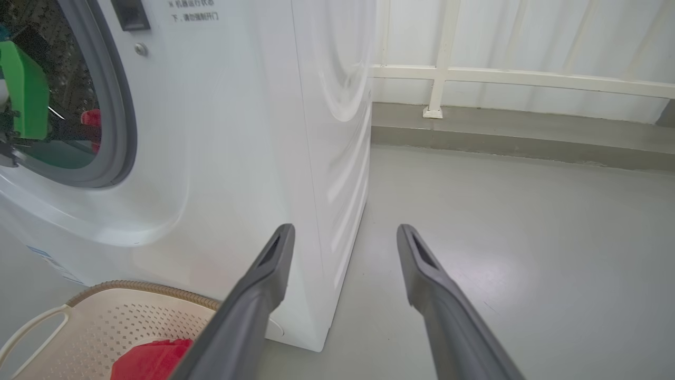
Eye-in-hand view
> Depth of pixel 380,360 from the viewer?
409 mm
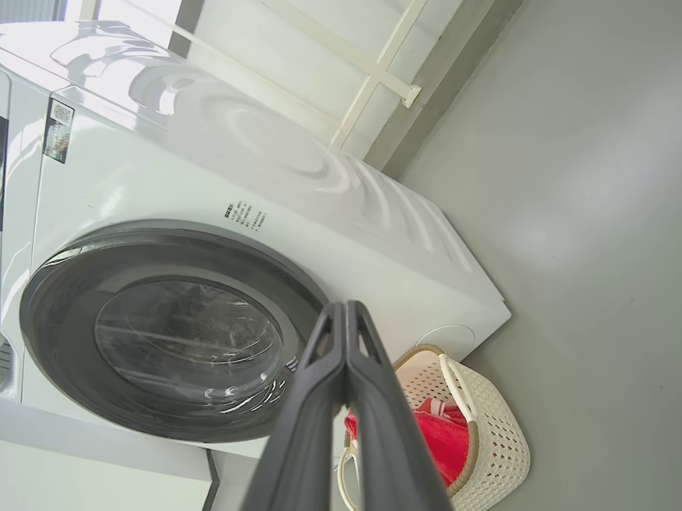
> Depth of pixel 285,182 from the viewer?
465 mm
